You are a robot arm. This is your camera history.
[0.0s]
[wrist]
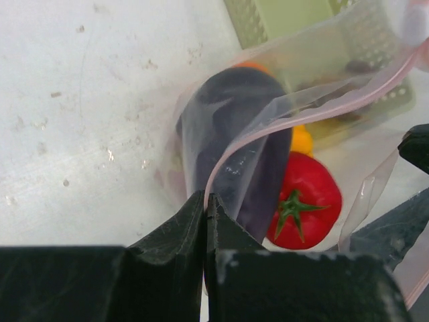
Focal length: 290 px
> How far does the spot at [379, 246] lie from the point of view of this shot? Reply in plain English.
Seen from the camera, the spot at [379, 246] lies at a depth of 0.476 meters.
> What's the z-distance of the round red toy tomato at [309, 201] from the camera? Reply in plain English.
The round red toy tomato at [309, 201] lies at roughly 0.240 meters from the camera.
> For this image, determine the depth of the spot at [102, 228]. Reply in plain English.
In this image, the depth of the spot at [102, 228] is roughly 0.357 meters.
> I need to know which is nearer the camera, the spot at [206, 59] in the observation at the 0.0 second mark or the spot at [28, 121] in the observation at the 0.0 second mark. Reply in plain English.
Comparing the spot at [206, 59] in the observation at the 0.0 second mark and the spot at [28, 121] in the observation at the 0.0 second mark, the smaller distance from the camera belongs to the spot at [28, 121] in the observation at the 0.0 second mark.
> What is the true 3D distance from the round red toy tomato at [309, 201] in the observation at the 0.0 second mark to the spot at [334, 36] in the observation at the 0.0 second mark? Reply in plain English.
The round red toy tomato at [309, 201] in the observation at the 0.0 second mark and the spot at [334, 36] in the observation at the 0.0 second mark are 0.361 meters apart.
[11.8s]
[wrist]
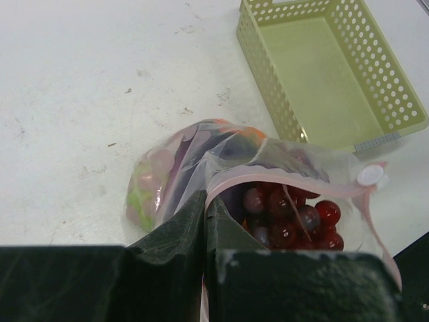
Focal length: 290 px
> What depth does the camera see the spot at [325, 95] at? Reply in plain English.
From where the picture was taken, the spot at [325, 95] is about 0.513 meters away.
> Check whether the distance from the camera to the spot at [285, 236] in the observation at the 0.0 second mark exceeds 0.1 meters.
Yes.
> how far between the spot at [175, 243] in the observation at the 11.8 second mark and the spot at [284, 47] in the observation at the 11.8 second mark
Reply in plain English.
Going straight from the spot at [175, 243] in the observation at the 11.8 second mark to the spot at [284, 47] in the observation at the 11.8 second mark covers 0.523 meters.
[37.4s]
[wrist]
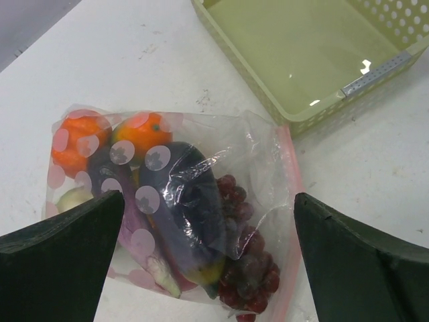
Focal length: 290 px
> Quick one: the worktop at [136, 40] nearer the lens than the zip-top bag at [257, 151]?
No.
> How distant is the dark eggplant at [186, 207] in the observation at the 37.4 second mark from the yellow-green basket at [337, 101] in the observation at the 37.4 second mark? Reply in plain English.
From the yellow-green basket at [337, 101] in the observation at the 37.4 second mark to the dark eggplant at [186, 207] in the observation at the 37.4 second mark it is 0.187 meters.
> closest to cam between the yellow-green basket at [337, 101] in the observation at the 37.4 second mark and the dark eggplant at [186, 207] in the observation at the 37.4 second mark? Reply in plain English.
Between the yellow-green basket at [337, 101] in the observation at the 37.4 second mark and the dark eggplant at [186, 207] in the observation at the 37.4 second mark, the one more in the foreground is the dark eggplant.
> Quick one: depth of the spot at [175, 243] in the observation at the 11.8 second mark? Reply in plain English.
The depth of the spot at [175, 243] in the observation at the 11.8 second mark is 0.081 meters.
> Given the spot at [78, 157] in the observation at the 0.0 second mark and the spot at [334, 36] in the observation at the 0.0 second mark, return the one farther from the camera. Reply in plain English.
Between the spot at [78, 157] in the observation at the 0.0 second mark and the spot at [334, 36] in the observation at the 0.0 second mark, the object deeper in the scene is the spot at [334, 36] in the observation at the 0.0 second mark.
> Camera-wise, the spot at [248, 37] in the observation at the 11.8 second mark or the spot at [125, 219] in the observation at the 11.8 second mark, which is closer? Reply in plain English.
Of the spot at [248, 37] in the observation at the 11.8 second mark and the spot at [125, 219] in the observation at the 11.8 second mark, the lower depth value goes to the spot at [125, 219] in the observation at the 11.8 second mark.
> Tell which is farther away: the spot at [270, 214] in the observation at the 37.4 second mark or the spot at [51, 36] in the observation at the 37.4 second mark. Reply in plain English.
Measured from the camera, the farther of the spot at [270, 214] in the observation at the 37.4 second mark and the spot at [51, 36] in the observation at the 37.4 second mark is the spot at [51, 36] in the observation at the 37.4 second mark.
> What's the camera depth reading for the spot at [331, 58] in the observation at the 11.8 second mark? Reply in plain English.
The camera is separated from the spot at [331, 58] in the observation at the 11.8 second mark by 0.540 meters.
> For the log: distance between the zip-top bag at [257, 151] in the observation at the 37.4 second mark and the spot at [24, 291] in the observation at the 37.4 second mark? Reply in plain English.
The distance from the zip-top bag at [257, 151] in the observation at the 37.4 second mark to the spot at [24, 291] in the observation at the 37.4 second mark is 0.248 meters.
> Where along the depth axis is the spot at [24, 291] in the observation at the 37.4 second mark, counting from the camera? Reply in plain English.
The spot at [24, 291] in the observation at the 37.4 second mark lies at roughly 0.075 meters from the camera.
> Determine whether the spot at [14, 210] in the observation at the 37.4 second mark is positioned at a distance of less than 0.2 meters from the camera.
No.
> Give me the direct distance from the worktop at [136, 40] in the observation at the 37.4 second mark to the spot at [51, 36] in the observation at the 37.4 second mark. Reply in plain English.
The spot at [51, 36] in the observation at the 37.4 second mark lies at a distance from the worktop at [136, 40] in the observation at the 37.4 second mark of about 0.184 meters.
